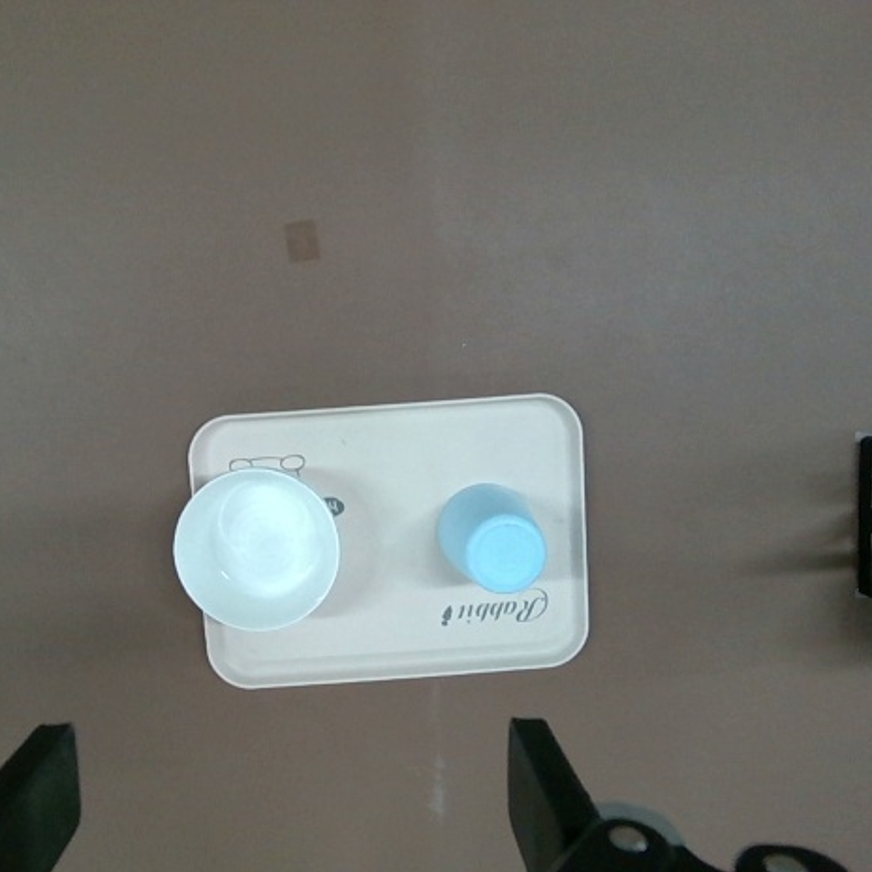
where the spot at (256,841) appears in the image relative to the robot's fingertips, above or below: below
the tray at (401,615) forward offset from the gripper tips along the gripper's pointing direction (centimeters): 41.3
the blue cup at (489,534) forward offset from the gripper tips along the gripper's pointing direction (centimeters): 30.9
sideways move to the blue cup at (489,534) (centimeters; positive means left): -10.5
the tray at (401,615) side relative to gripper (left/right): right
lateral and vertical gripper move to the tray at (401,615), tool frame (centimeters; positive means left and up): [-5.7, -9.9]
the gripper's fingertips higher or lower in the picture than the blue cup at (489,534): lower
